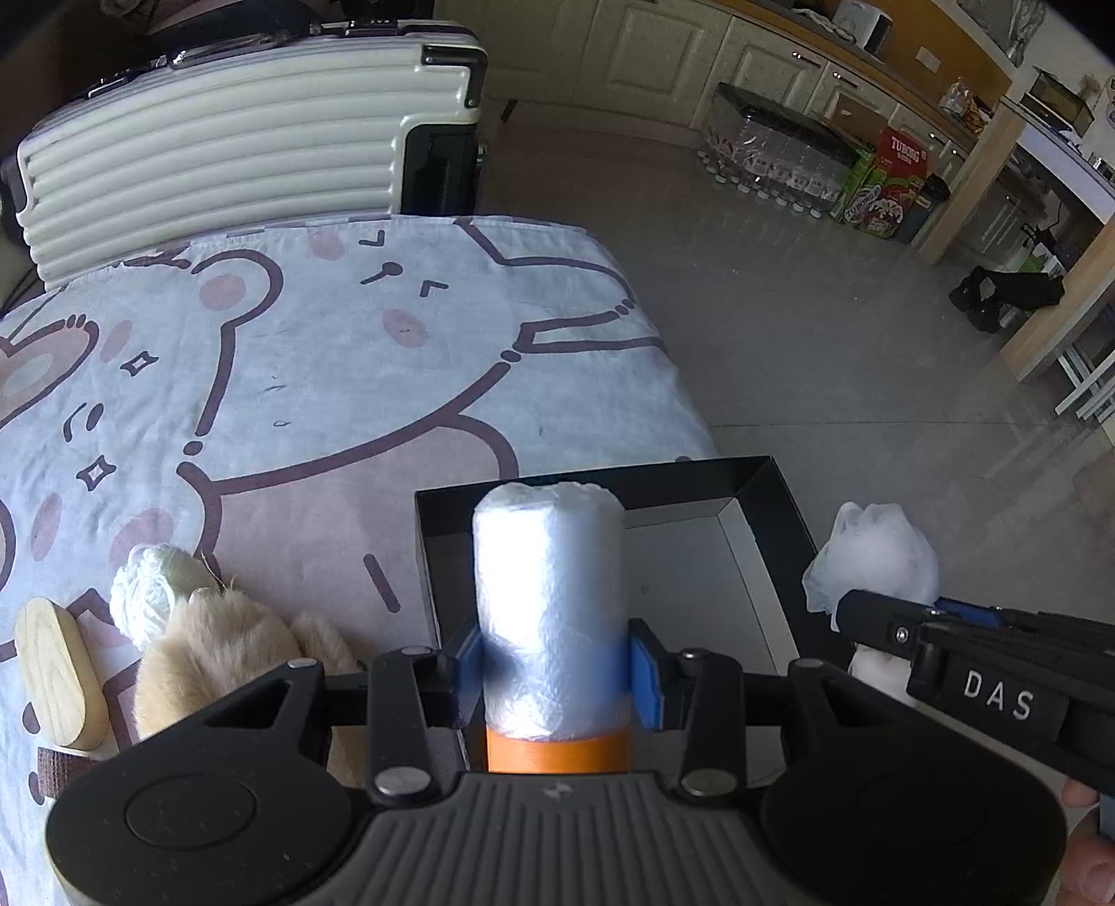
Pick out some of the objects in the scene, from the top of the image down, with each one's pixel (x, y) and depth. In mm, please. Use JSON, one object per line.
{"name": "red cardboard box", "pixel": [879, 194], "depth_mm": 1094}
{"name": "black shoe", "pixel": [966, 297], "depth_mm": 1148}
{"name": "black open box", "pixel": [718, 553], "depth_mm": 318}
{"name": "white yarn ball", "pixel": [154, 580], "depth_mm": 190}
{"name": "beige plush toy", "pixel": [217, 641], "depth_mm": 167}

